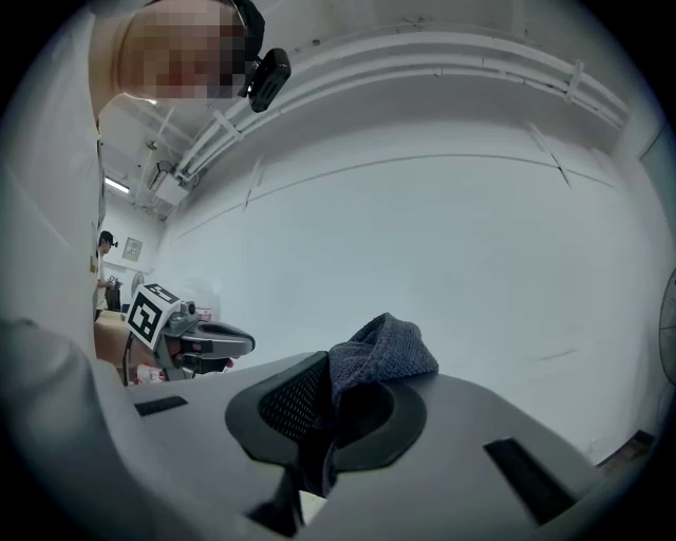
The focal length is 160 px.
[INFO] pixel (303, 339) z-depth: 76.7 cm.
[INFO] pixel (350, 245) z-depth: 79.6 cm.
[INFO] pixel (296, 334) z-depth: 79.1 cm.
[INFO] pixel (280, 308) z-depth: 86.6 cm.
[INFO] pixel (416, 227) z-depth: 69.4 cm.
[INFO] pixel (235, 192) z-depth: 144.6 cm.
